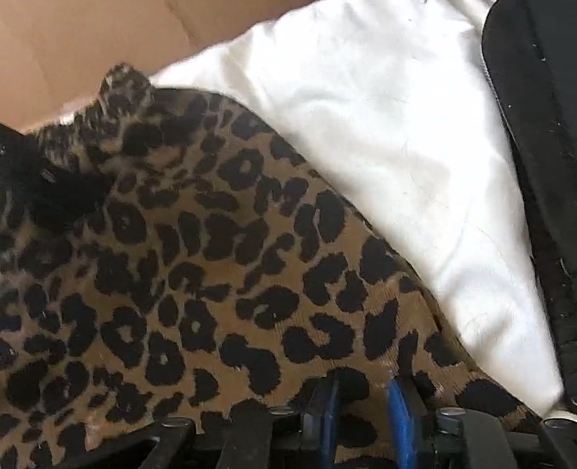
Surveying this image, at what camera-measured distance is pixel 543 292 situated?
15.3 cm

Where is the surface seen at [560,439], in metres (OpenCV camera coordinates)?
(0.047, 0.036, 0.071)

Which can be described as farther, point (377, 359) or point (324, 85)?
point (324, 85)

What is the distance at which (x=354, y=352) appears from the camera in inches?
6.65

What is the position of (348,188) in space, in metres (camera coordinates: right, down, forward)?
(0.028, -0.022, 0.230)

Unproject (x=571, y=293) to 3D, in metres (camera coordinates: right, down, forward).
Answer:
(0.096, 0.019, 0.146)

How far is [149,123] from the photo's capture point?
0.296m

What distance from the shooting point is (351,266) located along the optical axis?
0.613 feet

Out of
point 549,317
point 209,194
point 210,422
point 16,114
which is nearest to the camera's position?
point 549,317

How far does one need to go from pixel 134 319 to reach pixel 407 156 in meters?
0.151

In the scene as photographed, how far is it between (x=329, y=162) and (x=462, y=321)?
4.56 inches

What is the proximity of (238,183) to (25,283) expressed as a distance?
0.133 meters

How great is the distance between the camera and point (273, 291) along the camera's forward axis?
0.663 ft

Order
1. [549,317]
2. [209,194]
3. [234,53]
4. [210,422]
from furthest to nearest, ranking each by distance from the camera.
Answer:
[234,53] → [209,194] → [210,422] → [549,317]

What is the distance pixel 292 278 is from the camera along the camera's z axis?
201 mm

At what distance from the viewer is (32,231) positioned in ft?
0.846

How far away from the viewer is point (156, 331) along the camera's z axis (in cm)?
21.9

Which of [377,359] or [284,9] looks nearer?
[377,359]

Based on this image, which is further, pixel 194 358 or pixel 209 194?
pixel 209 194

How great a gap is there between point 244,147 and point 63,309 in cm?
12.9

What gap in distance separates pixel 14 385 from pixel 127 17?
0.341 m

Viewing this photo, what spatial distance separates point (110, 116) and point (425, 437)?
29.9cm

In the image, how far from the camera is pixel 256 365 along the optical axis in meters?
0.185
